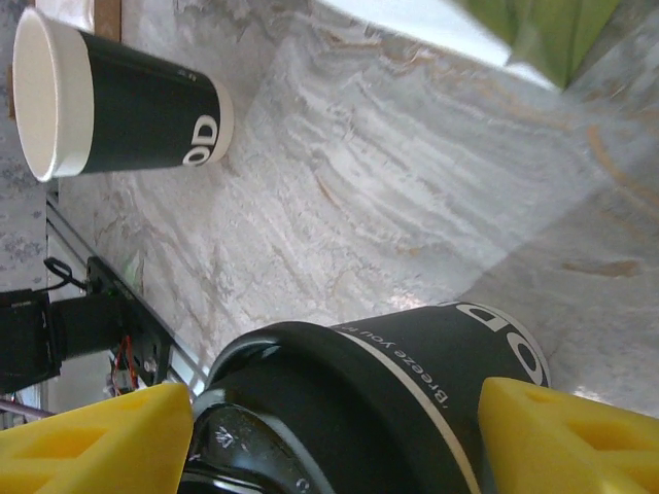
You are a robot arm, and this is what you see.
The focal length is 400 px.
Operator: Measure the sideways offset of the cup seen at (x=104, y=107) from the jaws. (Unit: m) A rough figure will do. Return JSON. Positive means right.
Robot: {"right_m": -0.12}
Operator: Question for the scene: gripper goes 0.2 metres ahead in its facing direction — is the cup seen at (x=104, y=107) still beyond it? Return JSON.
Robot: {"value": false}
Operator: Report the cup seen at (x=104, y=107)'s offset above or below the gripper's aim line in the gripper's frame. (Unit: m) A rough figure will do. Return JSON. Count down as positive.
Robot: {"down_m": -0.05}
